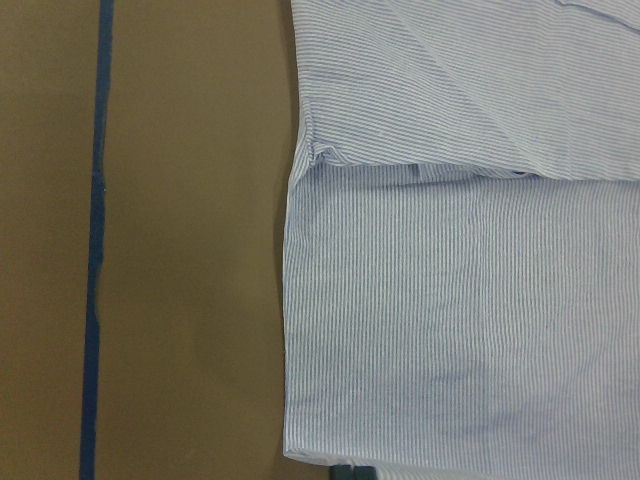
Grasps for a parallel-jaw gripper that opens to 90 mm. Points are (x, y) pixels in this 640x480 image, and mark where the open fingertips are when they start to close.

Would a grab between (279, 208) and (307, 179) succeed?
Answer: No

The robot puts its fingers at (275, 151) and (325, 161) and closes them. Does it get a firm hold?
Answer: No

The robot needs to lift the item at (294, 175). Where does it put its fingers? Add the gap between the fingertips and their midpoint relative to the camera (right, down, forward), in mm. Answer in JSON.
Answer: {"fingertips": [[270, 171], [320, 182]], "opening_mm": 33, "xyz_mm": [-16, -43, 307]}

